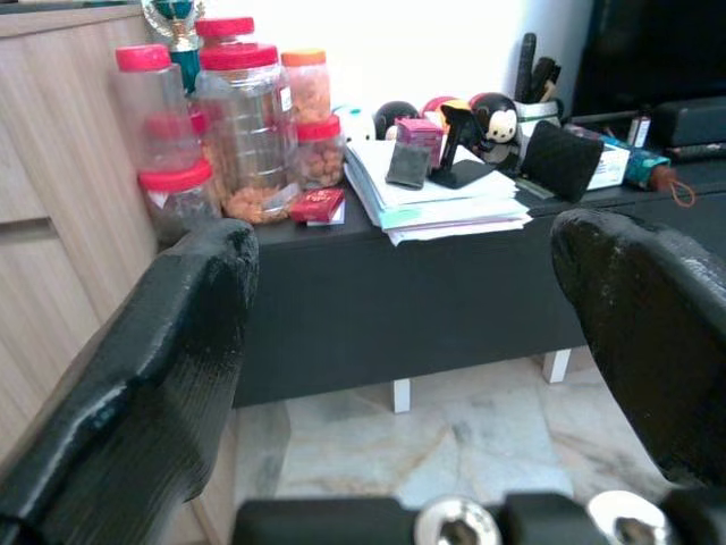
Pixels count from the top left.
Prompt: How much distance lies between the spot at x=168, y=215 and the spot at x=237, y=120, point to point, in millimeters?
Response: Around 173 millimeters.

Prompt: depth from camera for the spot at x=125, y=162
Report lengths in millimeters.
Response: Close to 621 millimeters.

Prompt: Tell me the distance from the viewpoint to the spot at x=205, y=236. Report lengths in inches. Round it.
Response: Maybe 3 inches.

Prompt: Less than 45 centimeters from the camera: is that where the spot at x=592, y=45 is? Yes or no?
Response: no

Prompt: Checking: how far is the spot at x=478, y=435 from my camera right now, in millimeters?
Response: Roughly 1023 millimeters.

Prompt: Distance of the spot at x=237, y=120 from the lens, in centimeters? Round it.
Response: Estimated at 69 centimeters.

